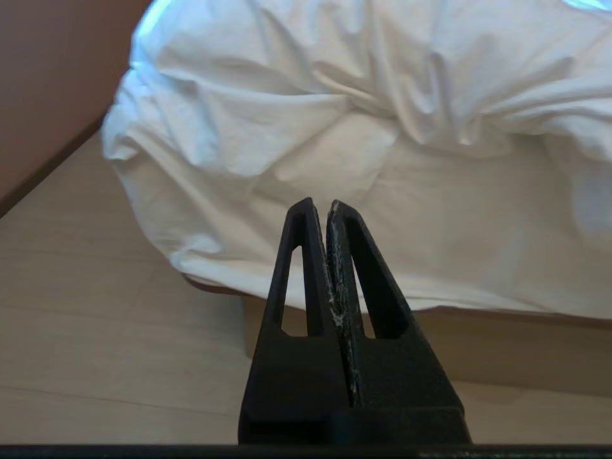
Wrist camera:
Q1. Has pixel x=335, y=34 got more than 11 inches of space between it and the camera?
A. Yes
B. No
A1. A

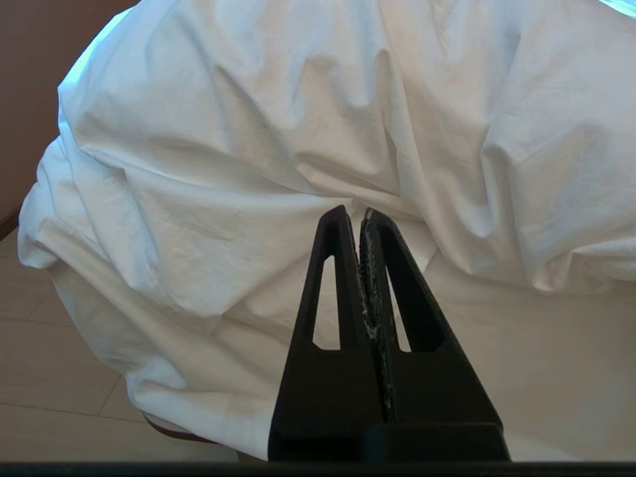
Q2. Has pixel x=450, y=216 got more than 6.9 inches of space between it and the camera?
A. Yes
B. No
A2. A

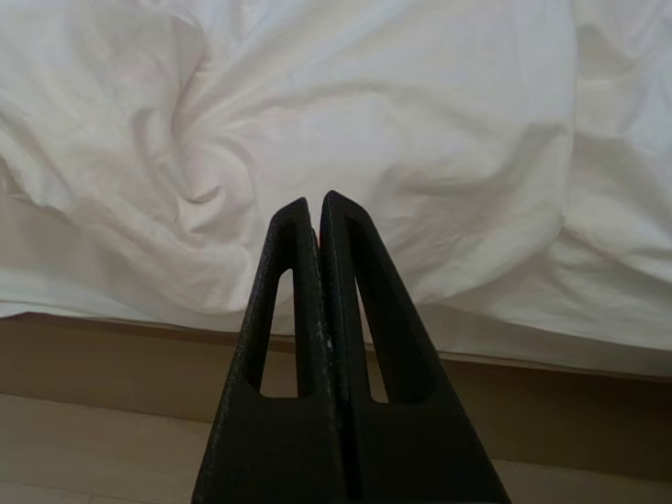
Q3. Has pixel x=63, y=212 got more than 7 inches of space between it and the camera?
A. No
B. Yes
A3. B

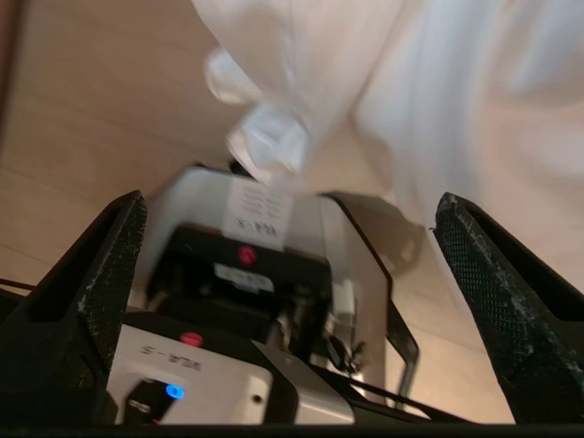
Q4. Has pixel x=298, y=299 got more than 70 inches of space between it and the camera?
A. Yes
B. No
A4. B

